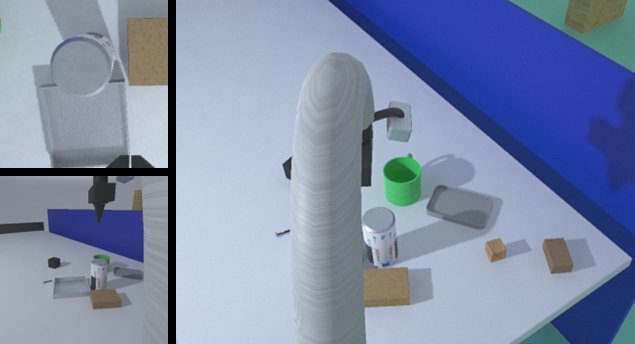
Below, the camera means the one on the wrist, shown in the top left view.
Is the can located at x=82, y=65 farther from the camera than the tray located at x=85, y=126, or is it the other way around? The tray, by depth.
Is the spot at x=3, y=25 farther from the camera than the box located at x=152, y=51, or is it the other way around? The spot at x=3, y=25, by depth.
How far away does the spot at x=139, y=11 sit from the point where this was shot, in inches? Estimated at 14.3 in.
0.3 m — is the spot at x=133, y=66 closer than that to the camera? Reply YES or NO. NO
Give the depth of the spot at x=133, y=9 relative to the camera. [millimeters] About 365 mm.
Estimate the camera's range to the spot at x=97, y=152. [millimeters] 425 mm.
